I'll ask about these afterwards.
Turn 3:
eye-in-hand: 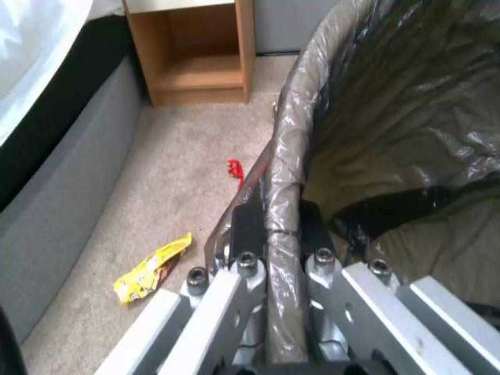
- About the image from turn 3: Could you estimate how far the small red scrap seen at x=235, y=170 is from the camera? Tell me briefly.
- The small red scrap seen at x=235, y=170 sits about 31.5 inches away.
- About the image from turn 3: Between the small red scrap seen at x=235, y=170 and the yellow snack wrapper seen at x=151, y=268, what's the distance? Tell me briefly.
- About 12.8 inches apart.
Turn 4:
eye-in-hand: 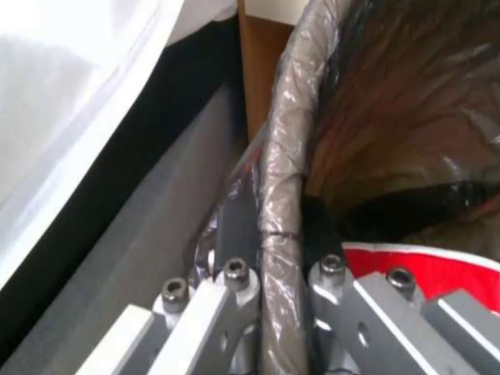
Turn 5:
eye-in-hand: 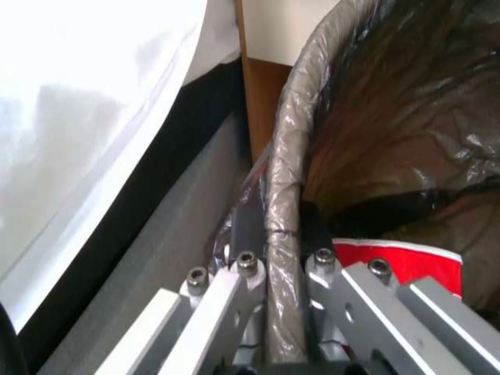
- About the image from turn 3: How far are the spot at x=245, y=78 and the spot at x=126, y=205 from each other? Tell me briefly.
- Looks like 21.7 inches.
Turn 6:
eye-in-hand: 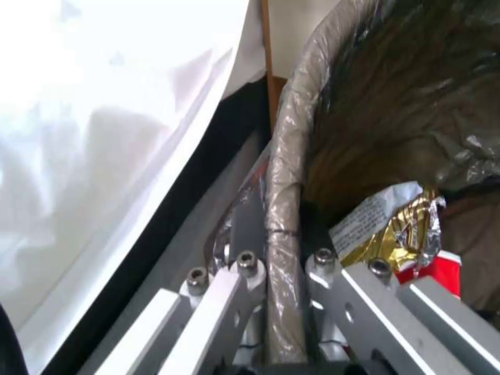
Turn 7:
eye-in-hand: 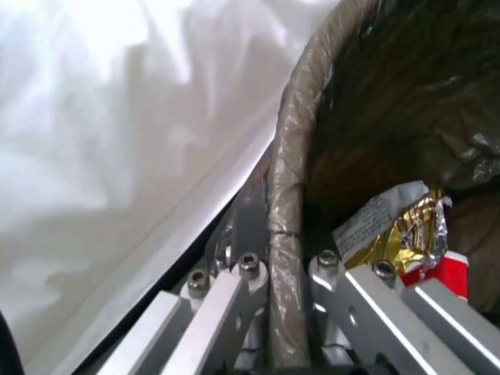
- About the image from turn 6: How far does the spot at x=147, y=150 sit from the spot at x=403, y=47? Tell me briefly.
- About 9.1 inches apart.
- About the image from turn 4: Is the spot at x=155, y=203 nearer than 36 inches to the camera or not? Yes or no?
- Yes
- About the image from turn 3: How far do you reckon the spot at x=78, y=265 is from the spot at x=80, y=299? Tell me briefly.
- roughly 3.3 inches
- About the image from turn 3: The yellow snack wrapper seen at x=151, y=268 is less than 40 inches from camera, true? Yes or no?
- Yes
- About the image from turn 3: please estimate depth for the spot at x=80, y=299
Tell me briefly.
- Somewhere near 24.1 inches.
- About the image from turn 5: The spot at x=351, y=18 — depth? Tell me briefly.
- Around 5.1 inches.
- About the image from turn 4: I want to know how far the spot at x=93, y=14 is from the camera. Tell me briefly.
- It's about 9.6 inches away.
